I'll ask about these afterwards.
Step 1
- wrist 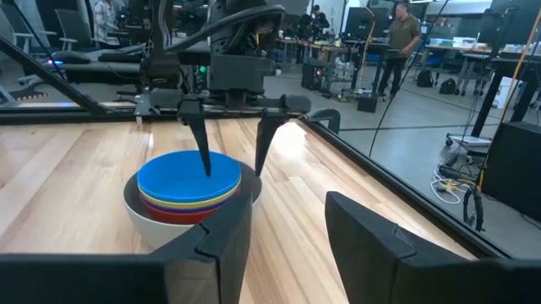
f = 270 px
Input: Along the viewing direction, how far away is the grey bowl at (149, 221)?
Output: 26.0 cm
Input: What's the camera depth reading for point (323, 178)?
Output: 48.5 cm
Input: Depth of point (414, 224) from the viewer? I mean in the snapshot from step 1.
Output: 38.3 cm
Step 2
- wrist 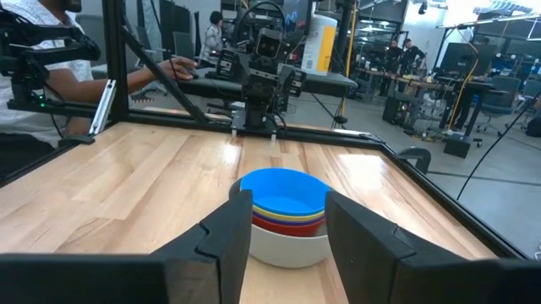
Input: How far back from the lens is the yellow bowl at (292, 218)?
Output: 31.2 cm
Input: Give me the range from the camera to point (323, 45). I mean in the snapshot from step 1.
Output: 424.5 cm
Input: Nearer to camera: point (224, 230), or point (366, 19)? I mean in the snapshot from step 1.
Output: point (224, 230)
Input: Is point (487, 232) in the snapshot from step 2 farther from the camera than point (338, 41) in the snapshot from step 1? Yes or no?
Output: no
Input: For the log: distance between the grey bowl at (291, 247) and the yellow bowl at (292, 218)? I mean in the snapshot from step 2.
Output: 3.4 cm
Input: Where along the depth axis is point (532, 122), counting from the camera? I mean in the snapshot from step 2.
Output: 479.6 cm
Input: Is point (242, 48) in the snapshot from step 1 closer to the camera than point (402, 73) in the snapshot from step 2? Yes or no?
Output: yes
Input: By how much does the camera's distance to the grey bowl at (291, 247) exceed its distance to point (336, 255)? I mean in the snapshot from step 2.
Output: 19.8 cm
